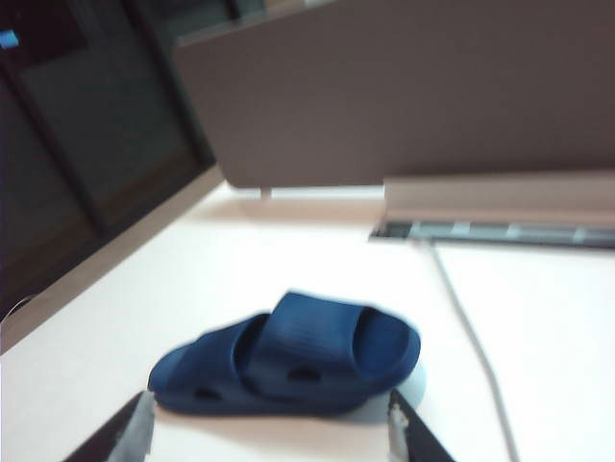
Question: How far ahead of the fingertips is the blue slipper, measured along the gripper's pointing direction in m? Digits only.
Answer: 0.221

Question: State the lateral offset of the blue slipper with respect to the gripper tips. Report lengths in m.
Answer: right: 0.006

